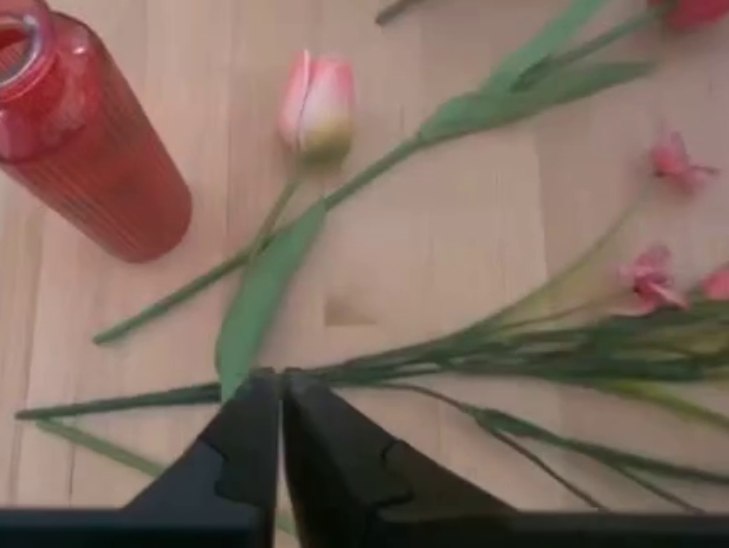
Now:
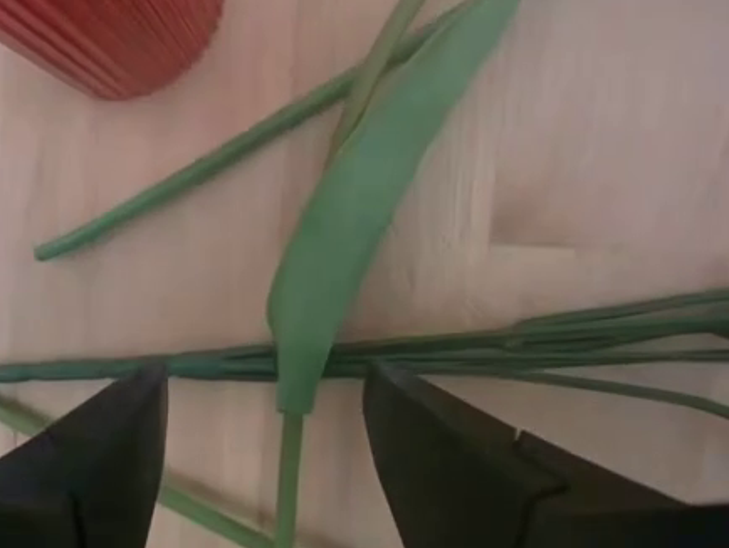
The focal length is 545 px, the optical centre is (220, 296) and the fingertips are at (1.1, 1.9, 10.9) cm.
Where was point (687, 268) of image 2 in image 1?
[420, 330]
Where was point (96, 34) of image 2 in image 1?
[128, 228]
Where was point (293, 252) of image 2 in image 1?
[226, 331]
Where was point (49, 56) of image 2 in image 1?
[105, 239]
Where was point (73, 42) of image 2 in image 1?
[117, 232]
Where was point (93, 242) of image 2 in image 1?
[124, 335]
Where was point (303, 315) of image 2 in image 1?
[232, 364]
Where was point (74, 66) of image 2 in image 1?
[118, 244]
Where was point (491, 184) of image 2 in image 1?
[323, 297]
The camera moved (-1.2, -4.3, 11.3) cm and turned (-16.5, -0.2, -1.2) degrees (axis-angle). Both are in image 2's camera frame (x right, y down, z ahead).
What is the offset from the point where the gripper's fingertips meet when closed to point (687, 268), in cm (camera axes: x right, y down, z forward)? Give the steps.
Same point in image 1: (420, 330)
Lens distortion: small
Corrected for the turn = (420, 330) rotated by (16.5, 0.2, 1.2) degrees = (428, 175)
Disparity in x = 428 - 687 = -259 px
Pixels from centre = 428 - 220 = 208 px
Depth = (focal length · move right - pixels from centre · move ahead) / disparity = (545 · (-1.2) - 208 · 11.3) / (-259) = (-654 - 2350.4) / (-259) = -3004.4 / (-259) = 11.6 cm
Right of the camera ≈ 10.1 cm
Down from the camera ≈ -0.6 cm
From the fingertips = (right, down, depth) - fingertips = (10.1, -0.6, 11.6) - (1.1, 1.9, 10.9) = (9.0, -2.5, 0.7) cm
Would closing now pinch that exact spot? no
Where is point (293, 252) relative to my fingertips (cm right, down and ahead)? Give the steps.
Same point in image 1: (226, 331)
Lens distortion: small
Corrected for the turn = (226, 331) rotated by (16.5, 0.2, 1.2) degrees = (229, 172)
Disparity in y = 172 - 252 = -80 px
Pixels from centre = 172 - 296 = -124 px
Depth = (focal length · move down - pixels from centre · move ahead) / disparity = (545 · (-4.3) - (-124) · 11.3) / (-80) = (-2343.5 - (-1401.2)) / (-80) = -942.3 / (-80) = 11.8 cm
Right of the camera = (x - centre x) · depth / focal length = (293 - 220) · 11.8 / 545 = 1.6 cm
Down from the camera = (y - centre y) · depth / focal length = (252 - 296) · 11.8 / 545 = -1.0 cm
From the fingertips = (right, down, depth) - fingertips = (1.6, -1.0, 11.8) - (1.1, 1.9, 10.9) = (0.5, -2.9, 0.9) cm
Would closing now pinch that exact spot? no
